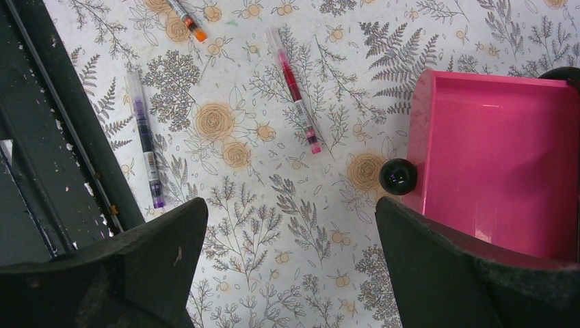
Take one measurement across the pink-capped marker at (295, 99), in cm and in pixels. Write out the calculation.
Physical size ≈ 14.0 cm
Opposite edges: (270, 28), (315, 153)
Size in pixels = √((315 − 270)² + (153 − 28)²) = 133 px
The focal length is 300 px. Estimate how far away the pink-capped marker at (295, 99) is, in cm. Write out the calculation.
Distance from the camera = focal length × physical size / size in pixels = 300 × 14.0 / 133 = 31.6 cm
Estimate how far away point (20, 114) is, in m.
0.30
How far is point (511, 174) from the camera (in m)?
0.25
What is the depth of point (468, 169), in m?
0.26
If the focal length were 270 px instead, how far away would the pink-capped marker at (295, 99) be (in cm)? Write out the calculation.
Distance from the camera = focal length × physical size / size in pixels = 270 × 14.0 / 133 = 28.4 cm
